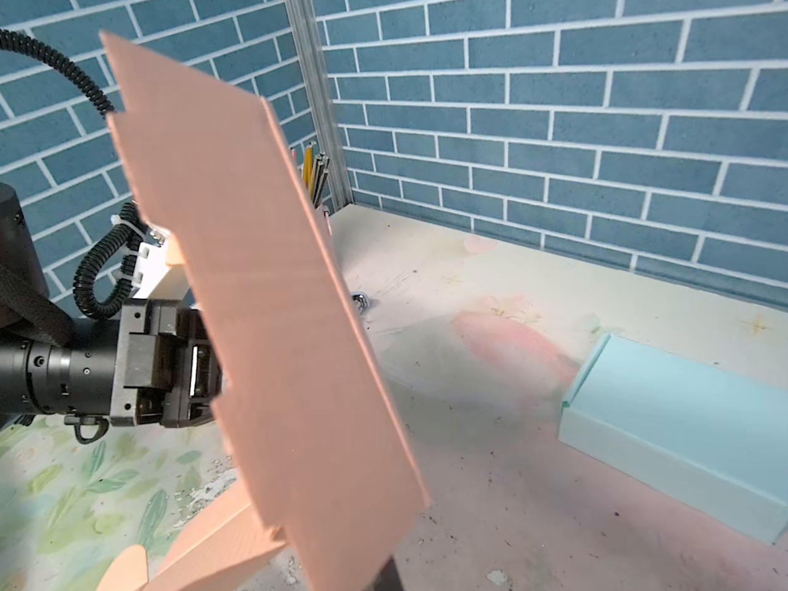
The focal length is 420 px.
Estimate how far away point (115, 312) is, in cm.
26.7
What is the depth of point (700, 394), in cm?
34.6
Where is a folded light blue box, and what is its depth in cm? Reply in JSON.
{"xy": [689, 430], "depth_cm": 32.5}
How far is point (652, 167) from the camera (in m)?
0.493
